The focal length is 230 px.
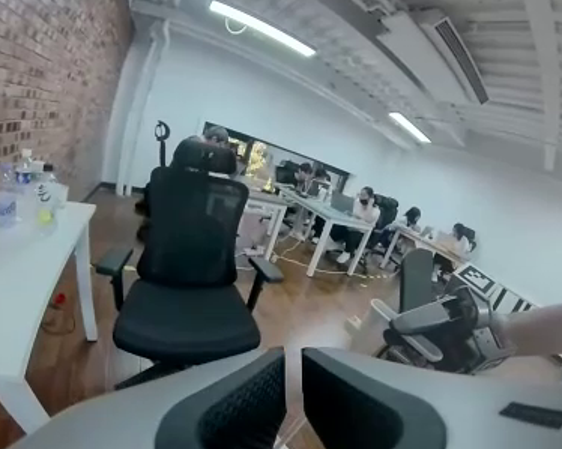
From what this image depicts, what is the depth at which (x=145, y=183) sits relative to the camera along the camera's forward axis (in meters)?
3.14

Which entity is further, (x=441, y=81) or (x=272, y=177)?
(x=272, y=177)

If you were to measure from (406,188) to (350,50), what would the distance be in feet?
10.27

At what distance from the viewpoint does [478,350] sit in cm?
21.0

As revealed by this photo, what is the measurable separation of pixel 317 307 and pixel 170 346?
156.1 centimetres

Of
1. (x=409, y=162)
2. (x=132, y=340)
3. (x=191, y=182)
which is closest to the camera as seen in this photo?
(x=132, y=340)

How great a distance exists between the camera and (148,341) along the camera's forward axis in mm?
600

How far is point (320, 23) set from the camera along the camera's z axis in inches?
91.48

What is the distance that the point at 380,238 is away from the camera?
3600 millimetres

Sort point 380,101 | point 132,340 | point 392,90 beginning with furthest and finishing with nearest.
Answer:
point 380,101 > point 392,90 > point 132,340

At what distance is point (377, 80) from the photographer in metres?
3.34

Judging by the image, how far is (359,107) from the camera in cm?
370.6

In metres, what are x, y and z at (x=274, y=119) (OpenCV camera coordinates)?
(-0.124, -1.809, 3.689)

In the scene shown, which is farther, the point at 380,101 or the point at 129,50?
the point at 380,101

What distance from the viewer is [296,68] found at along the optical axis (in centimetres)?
293.1

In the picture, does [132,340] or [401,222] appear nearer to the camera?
[132,340]

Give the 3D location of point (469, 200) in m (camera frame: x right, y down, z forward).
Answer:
(3.552, -0.474, 3.491)

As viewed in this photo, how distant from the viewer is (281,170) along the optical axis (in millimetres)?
3639

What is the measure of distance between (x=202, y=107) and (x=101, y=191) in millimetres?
1913

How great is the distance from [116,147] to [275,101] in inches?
101.77

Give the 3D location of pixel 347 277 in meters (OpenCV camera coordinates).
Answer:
(0.863, 0.682, 2.804)

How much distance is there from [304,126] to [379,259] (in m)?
2.79

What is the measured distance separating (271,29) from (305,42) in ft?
1.33
